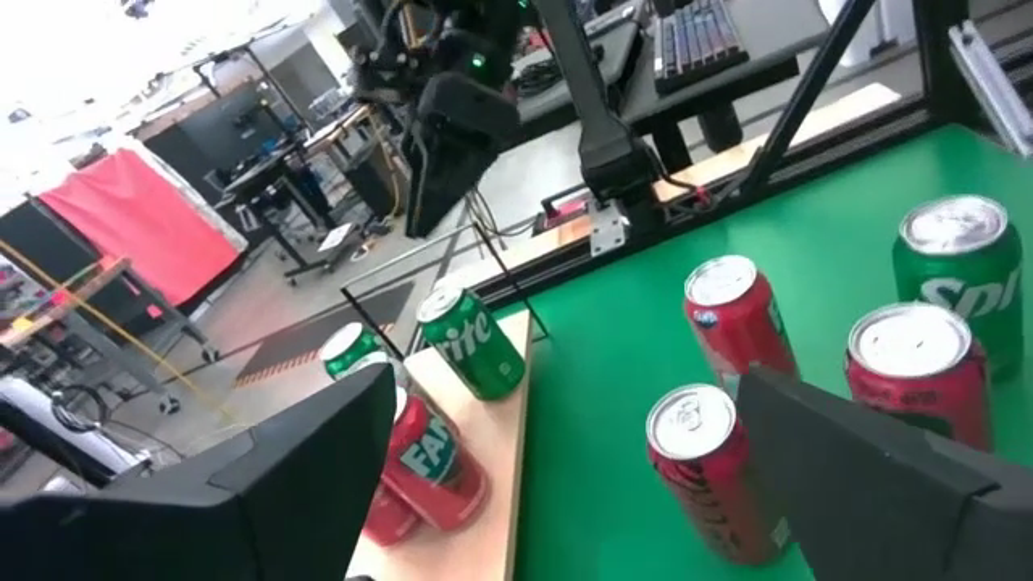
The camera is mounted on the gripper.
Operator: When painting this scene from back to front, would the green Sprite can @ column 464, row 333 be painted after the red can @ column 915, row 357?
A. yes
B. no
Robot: B. no
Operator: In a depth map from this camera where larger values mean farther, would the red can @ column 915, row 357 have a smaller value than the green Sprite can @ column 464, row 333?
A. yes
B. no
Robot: A. yes
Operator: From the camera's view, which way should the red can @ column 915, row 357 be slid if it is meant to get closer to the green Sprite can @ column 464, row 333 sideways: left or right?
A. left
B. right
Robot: A. left
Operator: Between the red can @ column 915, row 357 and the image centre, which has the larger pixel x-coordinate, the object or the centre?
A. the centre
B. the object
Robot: B. the object
